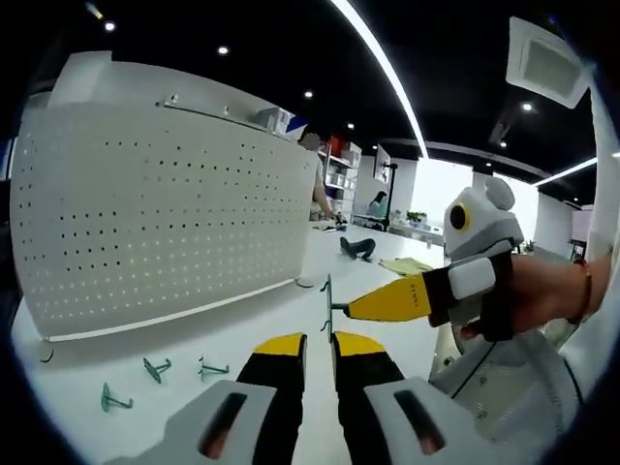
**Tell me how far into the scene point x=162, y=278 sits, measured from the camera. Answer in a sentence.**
Along the camera's viewing axis, point x=162, y=278 is 27.9 cm out.

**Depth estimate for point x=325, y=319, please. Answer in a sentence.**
By my estimate, point x=325, y=319 is 42.0 cm from the camera.

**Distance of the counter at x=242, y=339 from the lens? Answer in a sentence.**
The counter at x=242, y=339 appears at a camera distance of 30.9 cm.

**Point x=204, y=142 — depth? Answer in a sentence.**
From the viewpoint of this photo, point x=204, y=142 is 28.8 cm away.

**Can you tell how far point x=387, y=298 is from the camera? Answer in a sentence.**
From where the picture was taken, point x=387, y=298 is about 10.9 cm away.

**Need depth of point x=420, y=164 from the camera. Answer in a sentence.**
The z-distance from the camera to point x=420, y=164 is 488.0 cm.

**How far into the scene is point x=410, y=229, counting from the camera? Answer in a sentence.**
In camera coordinates, point x=410, y=229 has a depth of 317.7 cm.

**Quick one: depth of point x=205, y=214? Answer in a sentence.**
Point x=205, y=214 is at a depth of 33.0 cm.

